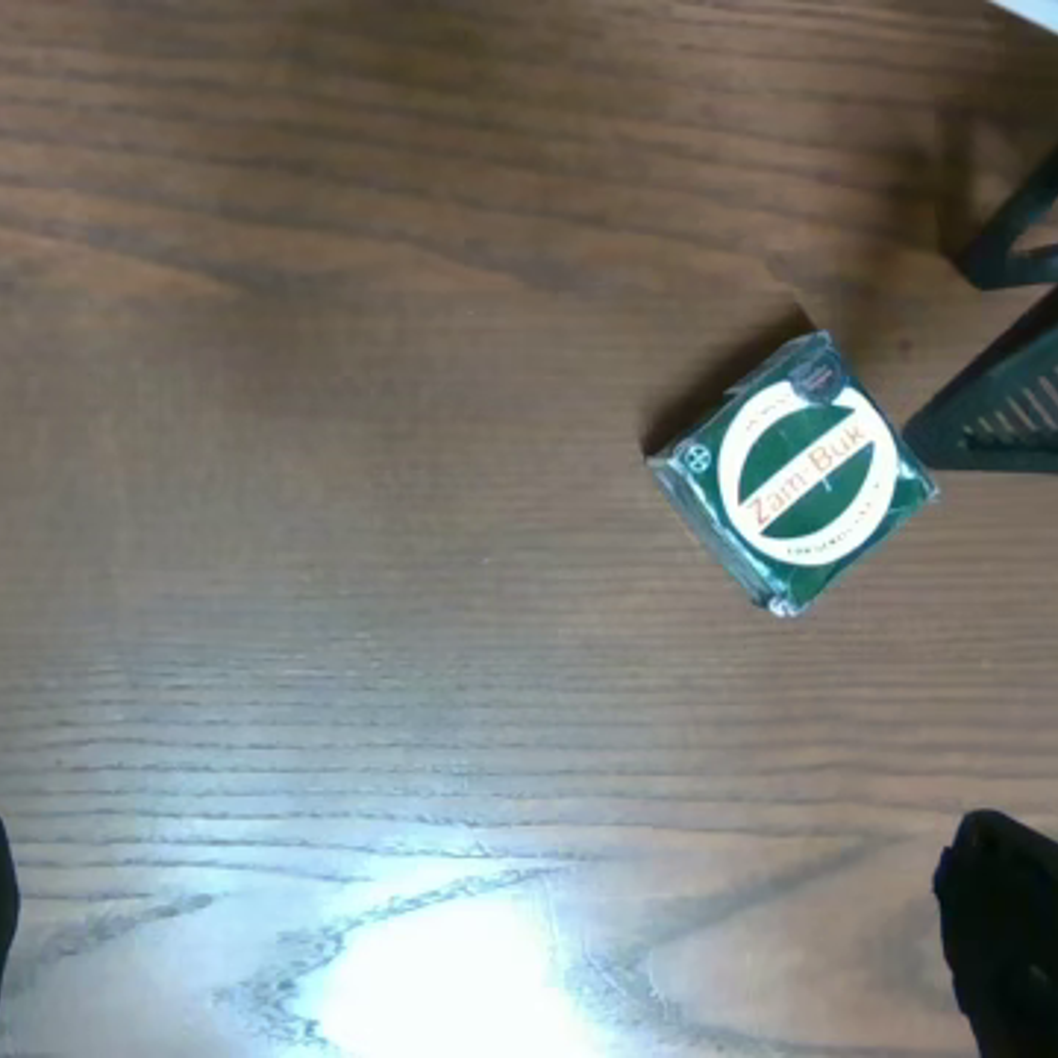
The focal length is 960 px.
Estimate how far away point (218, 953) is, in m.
0.291
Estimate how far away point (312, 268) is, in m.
0.289
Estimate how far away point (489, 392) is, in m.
0.297
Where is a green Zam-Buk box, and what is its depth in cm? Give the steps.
Location: (794, 480)
Opposite edges: (712, 547), (875, 408)
Apparent size = sqrt((875 - 712)^2 + (547 - 408)^2) = 214 px
Actual size ≈ 6.4 cm
Distance = focal length * actual size / apparent size = 960 * 6.4 / 214 = 28.7 cm
